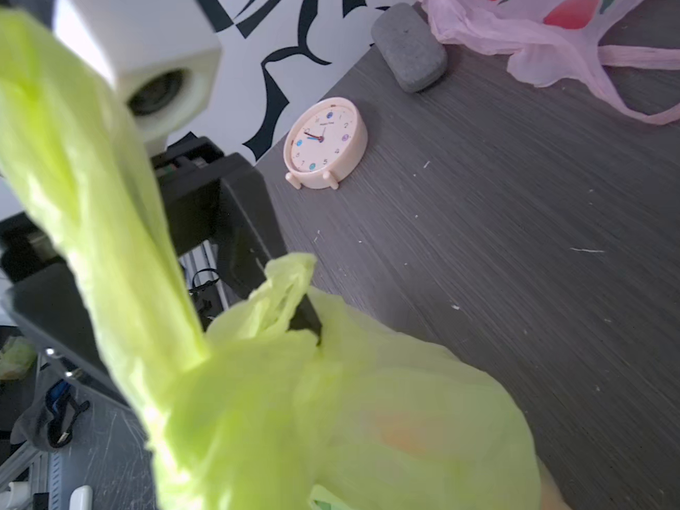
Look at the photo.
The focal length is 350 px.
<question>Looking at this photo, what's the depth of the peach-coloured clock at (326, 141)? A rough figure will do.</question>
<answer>About 21 inches</answer>
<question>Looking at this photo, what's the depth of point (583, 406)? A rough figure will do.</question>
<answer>About 12 inches</answer>
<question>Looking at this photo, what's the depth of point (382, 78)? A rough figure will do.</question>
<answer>About 22 inches</answer>
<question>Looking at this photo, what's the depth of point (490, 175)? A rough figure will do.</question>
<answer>About 17 inches</answer>
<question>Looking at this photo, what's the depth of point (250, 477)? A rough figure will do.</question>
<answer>About 2 inches</answer>
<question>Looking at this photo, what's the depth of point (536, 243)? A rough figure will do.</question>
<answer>About 15 inches</answer>
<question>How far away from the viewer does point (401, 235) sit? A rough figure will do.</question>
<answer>About 18 inches</answer>
